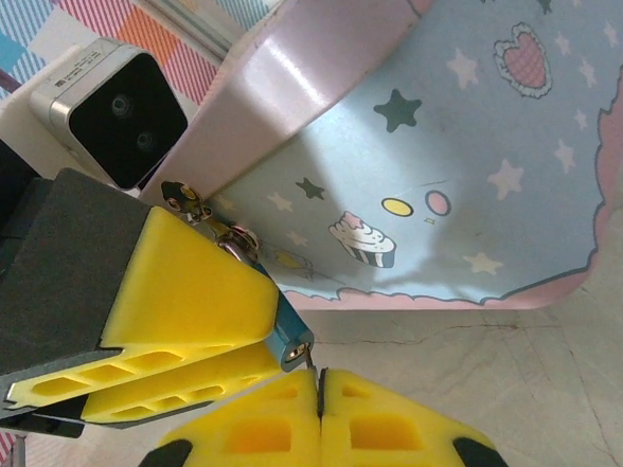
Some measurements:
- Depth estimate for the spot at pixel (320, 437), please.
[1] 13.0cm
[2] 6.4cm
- [2] 6.4cm
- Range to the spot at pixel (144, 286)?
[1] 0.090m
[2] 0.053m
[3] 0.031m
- [1] 0.090m
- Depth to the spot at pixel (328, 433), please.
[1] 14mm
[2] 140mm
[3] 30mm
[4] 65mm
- [4] 65mm
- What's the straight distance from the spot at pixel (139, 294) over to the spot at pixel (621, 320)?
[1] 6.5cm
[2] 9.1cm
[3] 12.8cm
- [3] 12.8cm
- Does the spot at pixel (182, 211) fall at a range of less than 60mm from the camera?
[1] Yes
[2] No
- [2] No
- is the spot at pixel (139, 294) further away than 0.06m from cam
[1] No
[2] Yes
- [2] Yes
